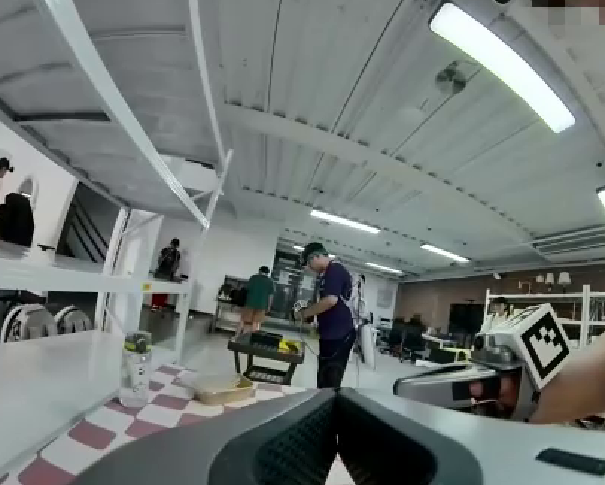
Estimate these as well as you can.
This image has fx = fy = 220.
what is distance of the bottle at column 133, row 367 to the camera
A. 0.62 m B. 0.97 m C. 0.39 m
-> C.
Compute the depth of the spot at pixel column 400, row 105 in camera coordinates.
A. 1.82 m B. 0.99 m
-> A.
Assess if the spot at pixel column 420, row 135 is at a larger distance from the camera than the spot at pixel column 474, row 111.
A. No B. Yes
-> B.
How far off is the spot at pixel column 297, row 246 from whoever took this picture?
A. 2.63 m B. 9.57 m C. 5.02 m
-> C.
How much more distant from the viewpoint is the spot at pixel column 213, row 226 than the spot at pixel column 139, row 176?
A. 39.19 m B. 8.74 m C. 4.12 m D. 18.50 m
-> C.
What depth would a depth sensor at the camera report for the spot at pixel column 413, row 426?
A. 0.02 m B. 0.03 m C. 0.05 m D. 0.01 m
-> C.
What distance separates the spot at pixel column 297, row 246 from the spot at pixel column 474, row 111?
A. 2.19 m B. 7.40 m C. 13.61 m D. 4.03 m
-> D.
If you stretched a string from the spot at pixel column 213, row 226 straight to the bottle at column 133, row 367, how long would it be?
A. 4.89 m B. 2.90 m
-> A.
